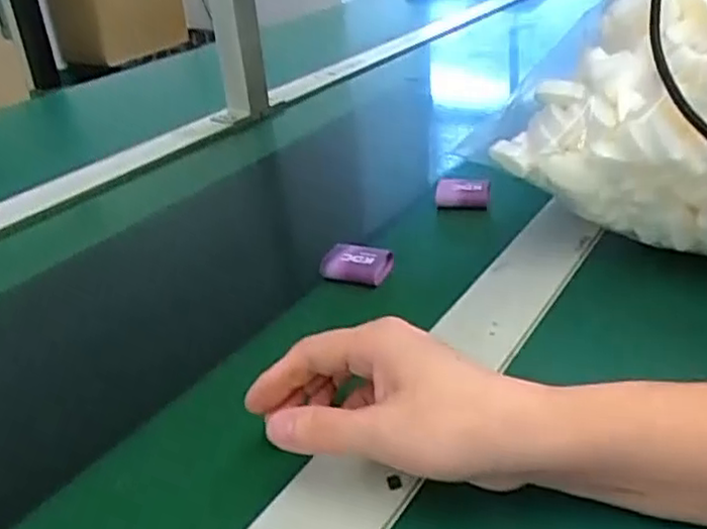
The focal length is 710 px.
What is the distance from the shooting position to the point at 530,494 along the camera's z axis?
11.78 inches

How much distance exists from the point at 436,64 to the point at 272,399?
1.348m

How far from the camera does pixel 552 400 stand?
28.4cm

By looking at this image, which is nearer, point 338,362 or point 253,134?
point 338,362

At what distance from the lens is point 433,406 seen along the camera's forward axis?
280 mm

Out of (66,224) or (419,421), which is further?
(66,224)

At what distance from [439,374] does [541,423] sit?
1.72 inches

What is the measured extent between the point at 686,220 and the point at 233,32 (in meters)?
0.569

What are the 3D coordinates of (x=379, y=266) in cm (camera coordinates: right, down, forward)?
(1.8, 0.1, 48.4)

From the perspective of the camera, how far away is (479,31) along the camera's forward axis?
141.7 centimetres

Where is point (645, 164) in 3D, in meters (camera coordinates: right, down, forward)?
(0.169, -0.058, 0.411)

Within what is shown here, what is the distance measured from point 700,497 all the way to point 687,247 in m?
0.215

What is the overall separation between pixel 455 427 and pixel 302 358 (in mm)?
79

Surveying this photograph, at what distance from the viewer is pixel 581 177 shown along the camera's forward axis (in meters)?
0.433

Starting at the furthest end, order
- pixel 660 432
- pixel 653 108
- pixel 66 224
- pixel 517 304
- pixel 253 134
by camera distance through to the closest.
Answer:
pixel 253 134, pixel 66 224, pixel 517 304, pixel 653 108, pixel 660 432

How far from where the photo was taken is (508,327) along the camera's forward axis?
41.6cm

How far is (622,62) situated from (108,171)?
510 millimetres

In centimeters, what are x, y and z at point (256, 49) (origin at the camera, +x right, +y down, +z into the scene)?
(-11.2, -24.7, 81.7)

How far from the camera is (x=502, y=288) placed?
1.473 ft

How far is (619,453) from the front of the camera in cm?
27.4

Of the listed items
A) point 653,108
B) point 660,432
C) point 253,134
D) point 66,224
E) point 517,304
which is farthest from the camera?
point 253,134

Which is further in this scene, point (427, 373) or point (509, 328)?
point (509, 328)

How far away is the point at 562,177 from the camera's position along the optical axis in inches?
17.25
